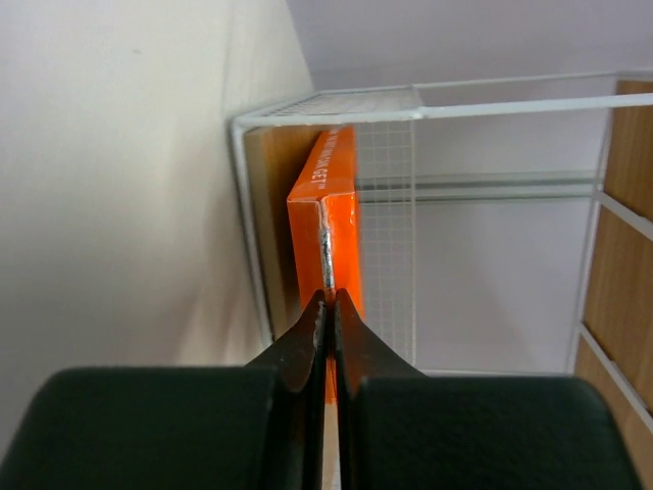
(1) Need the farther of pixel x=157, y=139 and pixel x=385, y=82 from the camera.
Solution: pixel x=385, y=82
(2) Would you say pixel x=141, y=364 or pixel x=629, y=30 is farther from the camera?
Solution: pixel x=629, y=30
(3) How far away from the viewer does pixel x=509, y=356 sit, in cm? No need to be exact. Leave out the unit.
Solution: 47
